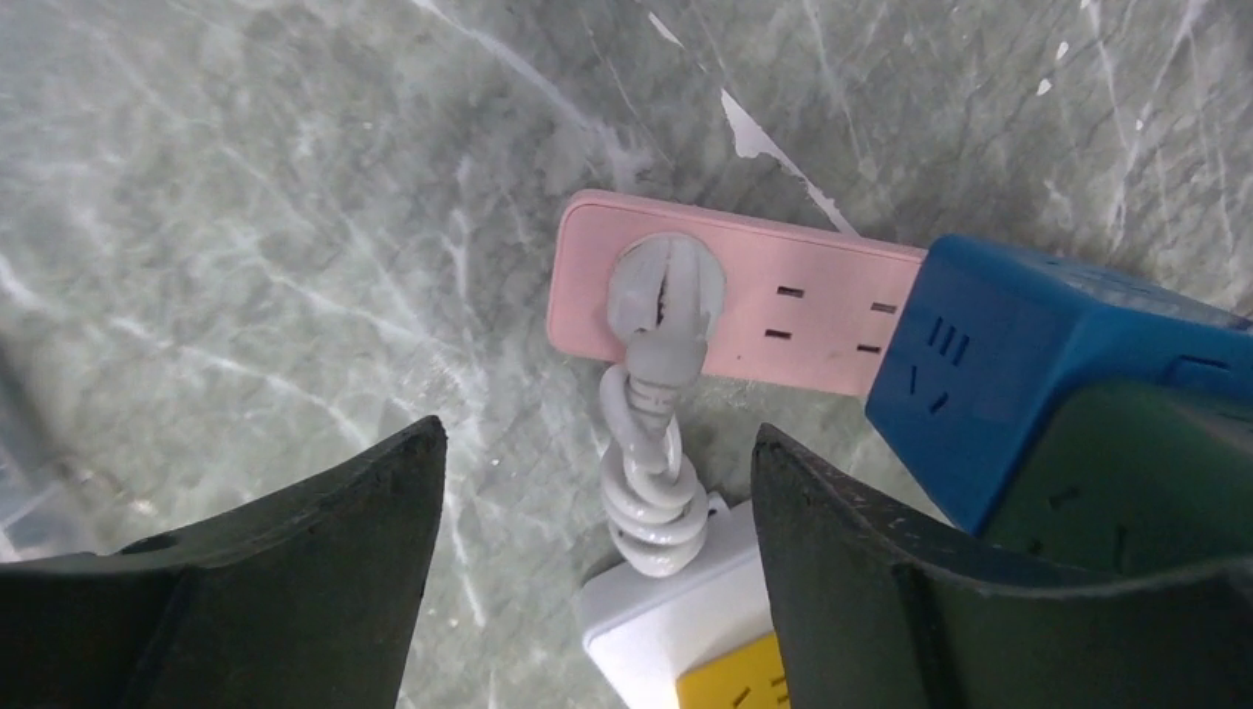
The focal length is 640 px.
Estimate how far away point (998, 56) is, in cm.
18.7
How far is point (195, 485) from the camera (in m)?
0.212
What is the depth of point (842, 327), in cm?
18.1
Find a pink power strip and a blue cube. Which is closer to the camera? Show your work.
Pink power strip: at (820, 284), depth ≈ 17.6 cm
Blue cube: at (1029, 324), depth ≈ 13.2 cm
Depths: 13.2 < 17.6
Closer to the camera: blue cube
